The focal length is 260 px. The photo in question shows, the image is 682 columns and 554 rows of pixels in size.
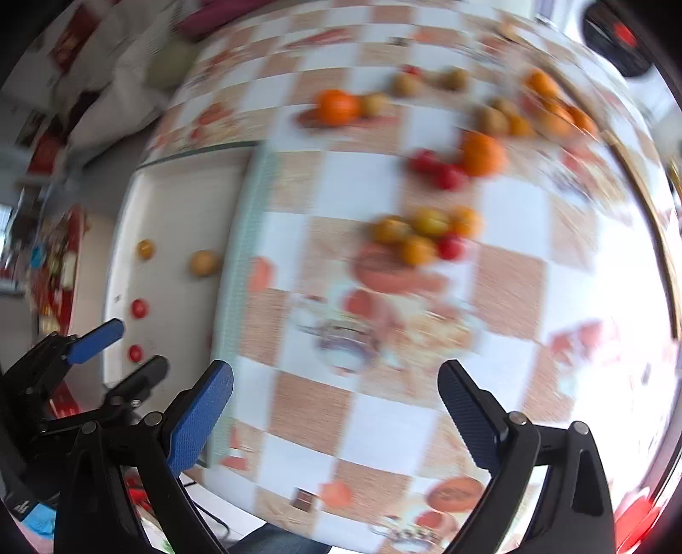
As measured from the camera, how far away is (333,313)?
195 millimetres

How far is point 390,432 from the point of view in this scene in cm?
17.5

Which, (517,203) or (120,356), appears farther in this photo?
(120,356)

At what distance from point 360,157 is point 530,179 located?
0.493 ft

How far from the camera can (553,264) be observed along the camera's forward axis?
0.153 m

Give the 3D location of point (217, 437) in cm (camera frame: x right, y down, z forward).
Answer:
(-10.6, 13.1, 19.1)

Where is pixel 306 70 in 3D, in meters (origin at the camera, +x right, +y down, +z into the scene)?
(-0.034, -0.258, 0.227)

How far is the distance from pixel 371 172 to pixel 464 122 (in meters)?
0.105

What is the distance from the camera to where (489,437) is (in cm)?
6.2

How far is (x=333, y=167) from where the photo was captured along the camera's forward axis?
20.6 cm

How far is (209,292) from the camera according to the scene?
0.221m

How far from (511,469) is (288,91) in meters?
0.340

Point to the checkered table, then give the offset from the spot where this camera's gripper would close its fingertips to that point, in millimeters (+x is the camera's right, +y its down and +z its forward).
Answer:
(510, 272), offset (129, -50, 34)

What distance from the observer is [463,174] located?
6.40 inches

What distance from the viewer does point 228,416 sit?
0.680 ft

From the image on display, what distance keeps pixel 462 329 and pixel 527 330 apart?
0.179ft

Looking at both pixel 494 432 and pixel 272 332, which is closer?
pixel 494 432

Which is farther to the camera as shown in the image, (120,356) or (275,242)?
(120,356)
